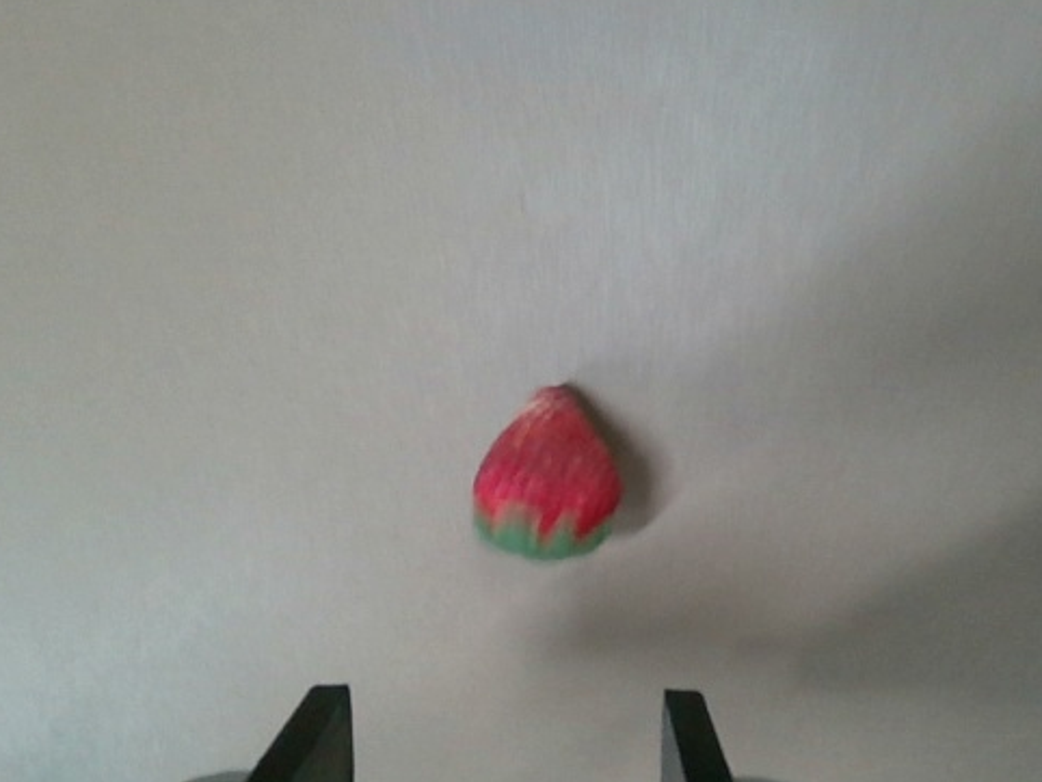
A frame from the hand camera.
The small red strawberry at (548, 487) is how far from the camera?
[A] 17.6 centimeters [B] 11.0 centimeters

[A] 17.6 centimeters

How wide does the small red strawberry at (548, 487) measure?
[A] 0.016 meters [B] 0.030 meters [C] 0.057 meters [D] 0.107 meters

[B] 0.030 meters

